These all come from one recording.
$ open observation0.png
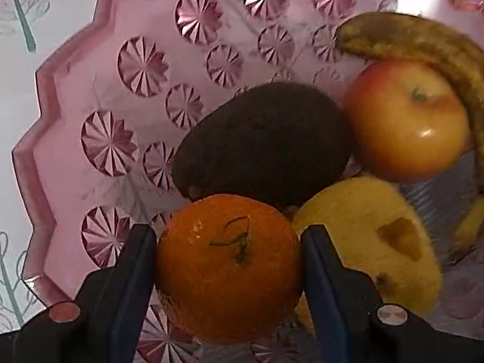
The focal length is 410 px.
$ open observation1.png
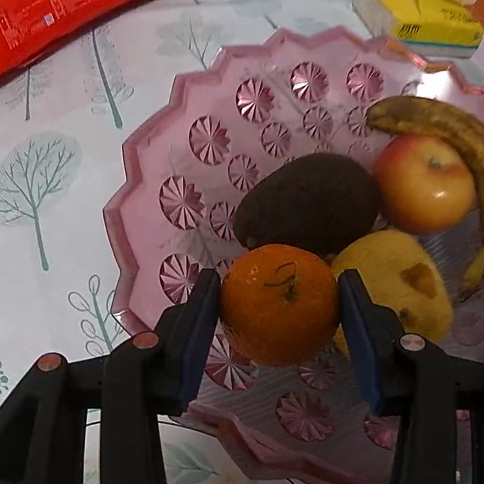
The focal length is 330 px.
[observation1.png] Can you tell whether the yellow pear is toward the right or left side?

right

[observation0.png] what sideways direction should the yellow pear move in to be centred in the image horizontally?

left

